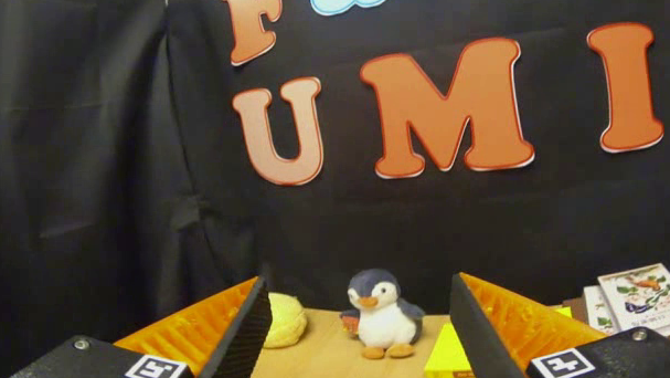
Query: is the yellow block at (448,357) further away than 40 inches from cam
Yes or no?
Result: no
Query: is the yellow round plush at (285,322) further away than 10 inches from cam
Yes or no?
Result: yes
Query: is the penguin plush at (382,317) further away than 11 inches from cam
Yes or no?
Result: yes
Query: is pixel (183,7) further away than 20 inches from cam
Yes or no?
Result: yes
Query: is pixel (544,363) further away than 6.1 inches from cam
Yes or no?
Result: no
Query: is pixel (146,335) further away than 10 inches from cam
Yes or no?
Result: no
